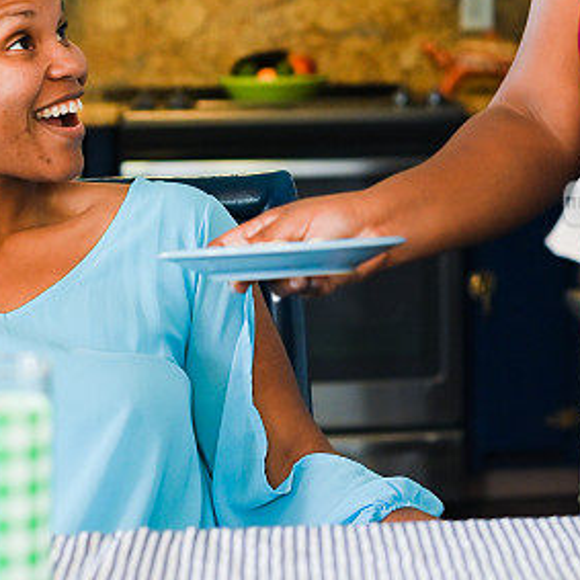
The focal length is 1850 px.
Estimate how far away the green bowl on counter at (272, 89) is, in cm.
441.0
